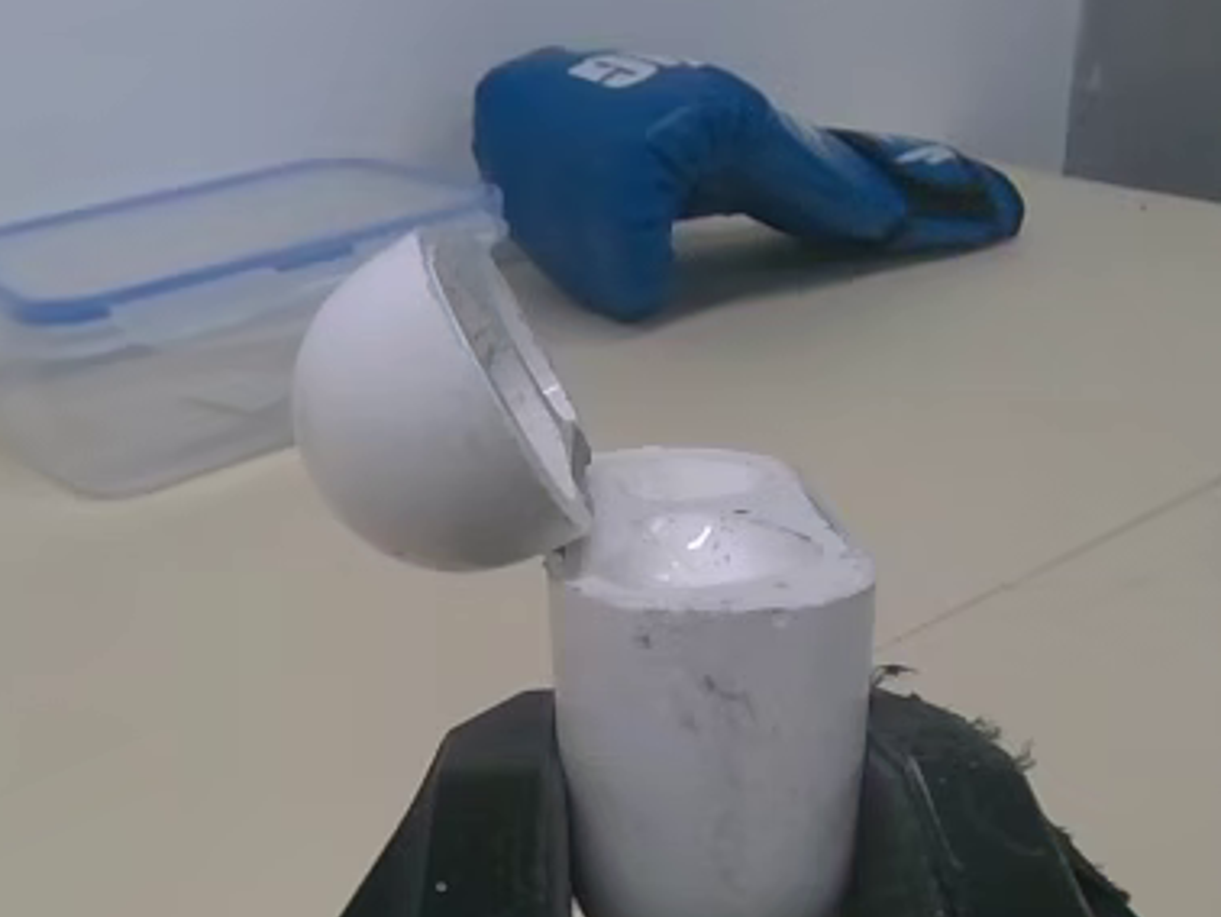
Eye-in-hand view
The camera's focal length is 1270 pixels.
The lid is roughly 1.6cm across.
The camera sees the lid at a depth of 7.3cm.
